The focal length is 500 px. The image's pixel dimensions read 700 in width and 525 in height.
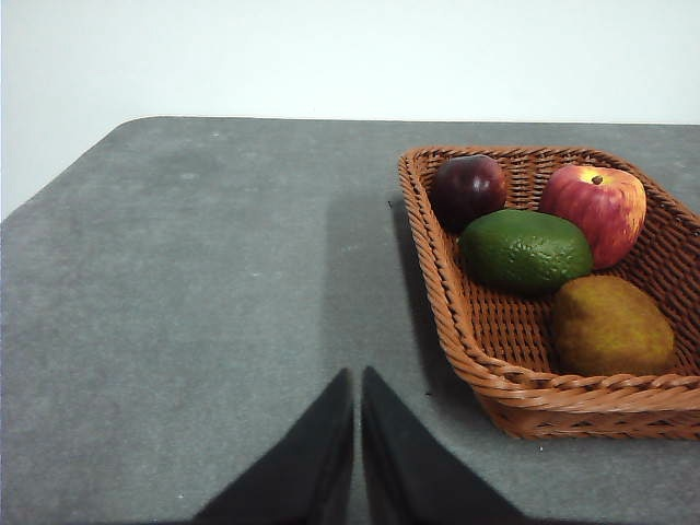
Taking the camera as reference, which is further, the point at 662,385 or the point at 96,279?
the point at 96,279

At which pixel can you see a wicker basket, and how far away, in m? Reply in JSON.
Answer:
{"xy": [515, 383], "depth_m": 0.217}

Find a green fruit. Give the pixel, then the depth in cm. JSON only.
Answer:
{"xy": [524, 248], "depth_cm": 31.7}

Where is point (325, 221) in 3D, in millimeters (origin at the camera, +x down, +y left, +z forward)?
(-37, 29, 443)

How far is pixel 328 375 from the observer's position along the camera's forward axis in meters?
0.286

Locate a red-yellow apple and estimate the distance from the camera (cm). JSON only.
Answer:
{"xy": [595, 208], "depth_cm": 33.7}

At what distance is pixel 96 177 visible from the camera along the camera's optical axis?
0.507 metres

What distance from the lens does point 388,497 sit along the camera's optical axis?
0.085m

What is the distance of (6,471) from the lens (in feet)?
0.749

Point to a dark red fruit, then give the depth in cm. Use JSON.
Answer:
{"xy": [468, 188], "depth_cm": 38.5}

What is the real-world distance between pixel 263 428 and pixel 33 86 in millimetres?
635

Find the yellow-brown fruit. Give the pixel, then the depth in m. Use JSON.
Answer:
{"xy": [611, 327], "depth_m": 0.259}

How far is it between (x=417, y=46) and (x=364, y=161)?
193mm

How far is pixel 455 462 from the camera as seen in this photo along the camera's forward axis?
0.080 meters

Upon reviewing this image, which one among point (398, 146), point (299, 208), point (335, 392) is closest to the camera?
point (335, 392)

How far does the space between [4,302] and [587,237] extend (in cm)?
39.7

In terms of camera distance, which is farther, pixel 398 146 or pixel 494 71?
pixel 494 71

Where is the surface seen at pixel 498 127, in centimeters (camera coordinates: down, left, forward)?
(-18.9, -19.4, 69.3)

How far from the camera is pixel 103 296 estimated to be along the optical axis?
340mm

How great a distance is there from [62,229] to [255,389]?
0.839 ft

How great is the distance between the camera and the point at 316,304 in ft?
1.120

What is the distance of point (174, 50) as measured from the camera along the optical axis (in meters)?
0.639
